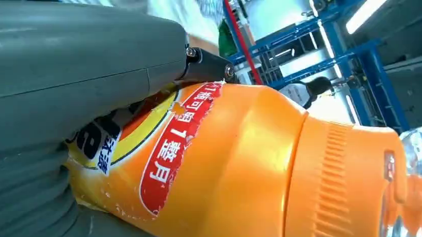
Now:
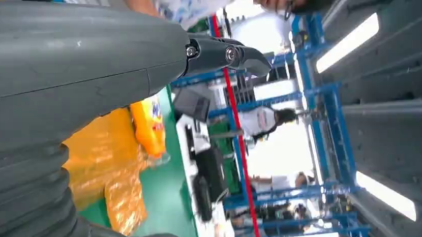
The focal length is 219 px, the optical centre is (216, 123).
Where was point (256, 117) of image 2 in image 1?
[288, 94]
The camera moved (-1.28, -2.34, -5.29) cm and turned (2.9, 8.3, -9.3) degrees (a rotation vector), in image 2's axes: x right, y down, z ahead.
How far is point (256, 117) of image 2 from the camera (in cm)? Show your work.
In image 1: (288, 94)
Lens distortion: small
Corrected for the turn = (288, 94) rotated by (-2.9, -8.3, 9.3) degrees = (257, 115)
Parallax in y = 115 - 117 = -2 px, too small to triangulate
Depth by eye ≈ 271.9 cm
